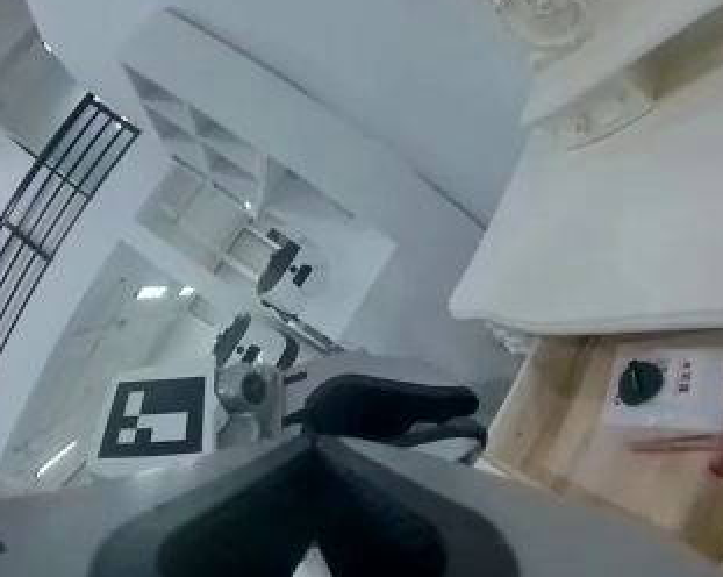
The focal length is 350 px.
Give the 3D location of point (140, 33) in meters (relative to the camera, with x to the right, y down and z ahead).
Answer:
(-0.732, -0.863, 0.872)

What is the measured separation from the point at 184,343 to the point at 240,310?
1.714 metres

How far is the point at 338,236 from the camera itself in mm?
1743

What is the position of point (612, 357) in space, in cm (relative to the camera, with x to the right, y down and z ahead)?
(32.8, 9.2, 41.5)

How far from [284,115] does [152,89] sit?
1.864 feet

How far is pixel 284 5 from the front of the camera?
700mm

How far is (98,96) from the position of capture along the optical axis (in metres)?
2.548

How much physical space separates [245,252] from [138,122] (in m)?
1.690

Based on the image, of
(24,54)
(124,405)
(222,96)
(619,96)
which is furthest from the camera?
(24,54)

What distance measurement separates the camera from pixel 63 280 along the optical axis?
257.0cm

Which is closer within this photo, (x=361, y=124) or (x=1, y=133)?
(x=361, y=124)

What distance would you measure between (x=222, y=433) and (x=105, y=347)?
448.3 centimetres

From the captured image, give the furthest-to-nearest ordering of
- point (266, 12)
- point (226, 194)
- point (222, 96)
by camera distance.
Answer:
point (226, 194)
point (222, 96)
point (266, 12)

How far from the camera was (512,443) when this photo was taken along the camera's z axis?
1.445ft

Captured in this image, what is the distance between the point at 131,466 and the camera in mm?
131

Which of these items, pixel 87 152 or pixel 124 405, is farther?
pixel 87 152

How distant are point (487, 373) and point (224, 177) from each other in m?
1.445

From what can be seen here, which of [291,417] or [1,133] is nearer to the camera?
[291,417]

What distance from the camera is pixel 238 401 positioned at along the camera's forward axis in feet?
0.583

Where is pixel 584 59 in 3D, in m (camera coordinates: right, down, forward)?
(0.329, -0.318, 0.408)

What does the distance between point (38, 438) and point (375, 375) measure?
16.098 feet

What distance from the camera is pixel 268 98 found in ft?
3.279

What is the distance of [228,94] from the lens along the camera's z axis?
38.06 inches
